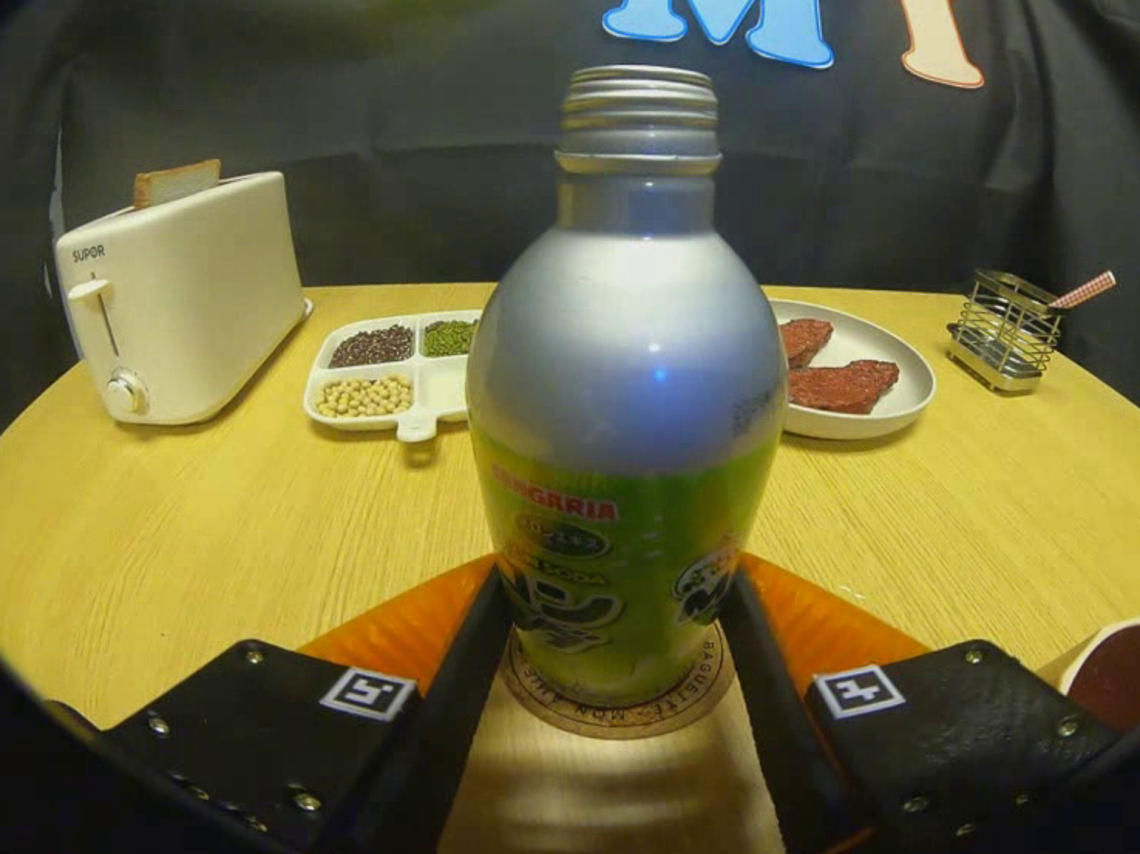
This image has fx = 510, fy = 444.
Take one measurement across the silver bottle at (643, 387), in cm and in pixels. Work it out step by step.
True span ≈ 5.8 cm
Opposite edges: (475, 336), (779, 430)
Apparent span = sqrt((779 - 475)^2 + (430 - 336)^2) = 318 px
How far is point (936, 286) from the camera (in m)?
0.742
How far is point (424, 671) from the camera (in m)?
0.079
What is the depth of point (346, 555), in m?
0.190
